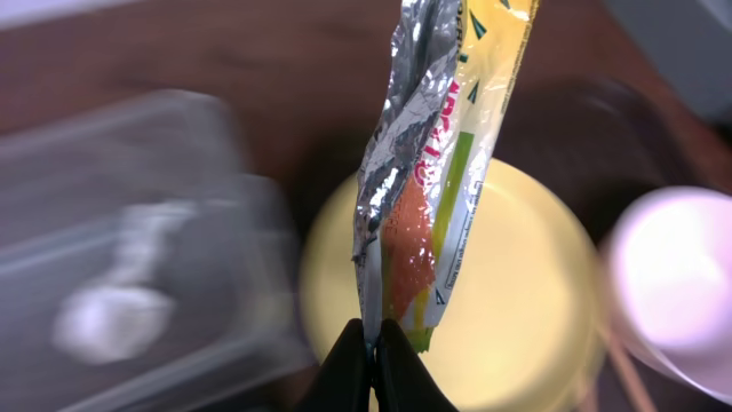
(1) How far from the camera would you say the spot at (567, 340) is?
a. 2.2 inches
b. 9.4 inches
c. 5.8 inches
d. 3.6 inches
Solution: b
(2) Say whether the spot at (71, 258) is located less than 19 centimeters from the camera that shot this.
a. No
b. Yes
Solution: a
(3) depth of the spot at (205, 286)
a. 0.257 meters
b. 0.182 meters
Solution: a
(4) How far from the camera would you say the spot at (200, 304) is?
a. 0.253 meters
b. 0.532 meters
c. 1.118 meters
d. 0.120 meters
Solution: a
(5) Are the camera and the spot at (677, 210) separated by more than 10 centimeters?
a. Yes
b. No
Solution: a
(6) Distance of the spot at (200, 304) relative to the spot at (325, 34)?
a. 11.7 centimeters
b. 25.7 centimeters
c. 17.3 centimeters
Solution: b
